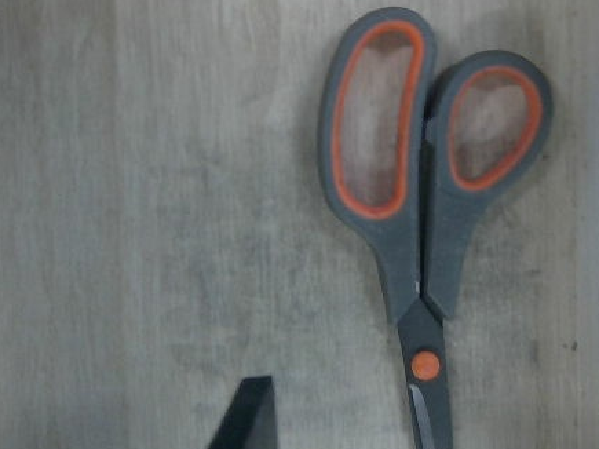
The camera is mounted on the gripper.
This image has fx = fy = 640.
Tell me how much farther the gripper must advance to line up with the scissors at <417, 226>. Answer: 5.6 centimeters
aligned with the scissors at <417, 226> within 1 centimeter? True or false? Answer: False
